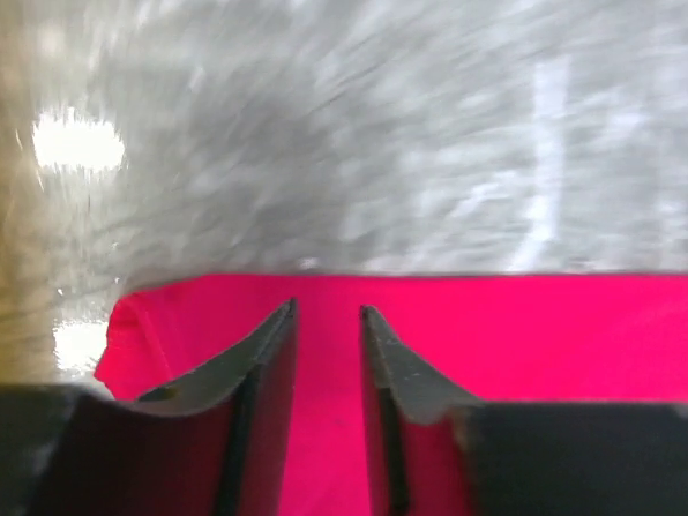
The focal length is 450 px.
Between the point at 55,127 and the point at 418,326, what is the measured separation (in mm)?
185

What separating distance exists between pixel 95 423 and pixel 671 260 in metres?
0.380

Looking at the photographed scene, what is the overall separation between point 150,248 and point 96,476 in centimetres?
17.5

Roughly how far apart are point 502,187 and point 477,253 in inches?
1.54

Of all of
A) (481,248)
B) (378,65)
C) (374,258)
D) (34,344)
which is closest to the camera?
(34,344)

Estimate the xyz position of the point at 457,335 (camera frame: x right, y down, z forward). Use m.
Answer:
(0.063, 0.043, 0.250)

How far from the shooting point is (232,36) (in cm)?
18.6

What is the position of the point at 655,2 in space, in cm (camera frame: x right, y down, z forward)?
(18.3, -15.0, 26.3)

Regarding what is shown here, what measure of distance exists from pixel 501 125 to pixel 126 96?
0.599 feet

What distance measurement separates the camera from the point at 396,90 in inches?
8.54

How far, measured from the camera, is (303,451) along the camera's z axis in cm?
22.9

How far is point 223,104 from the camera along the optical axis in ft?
0.625

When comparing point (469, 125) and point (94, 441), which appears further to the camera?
point (469, 125)

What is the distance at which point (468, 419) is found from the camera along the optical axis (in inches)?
1.28

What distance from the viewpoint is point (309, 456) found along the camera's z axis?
23.1 centimetres

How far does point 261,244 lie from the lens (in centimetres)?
20.9

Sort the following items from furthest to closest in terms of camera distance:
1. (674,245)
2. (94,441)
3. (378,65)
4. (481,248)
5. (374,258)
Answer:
(674,245)
(481,248)
(374,258)
(378,65)
(94,441)

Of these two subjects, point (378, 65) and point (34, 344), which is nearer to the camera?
point (34, 344)

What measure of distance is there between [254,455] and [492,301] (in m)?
0.217

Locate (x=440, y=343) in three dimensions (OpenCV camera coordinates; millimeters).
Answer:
(53, 47, 247)

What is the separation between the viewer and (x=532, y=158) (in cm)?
25.5

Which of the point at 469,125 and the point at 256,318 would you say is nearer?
the point at 256,318

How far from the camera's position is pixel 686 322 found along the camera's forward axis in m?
0.330
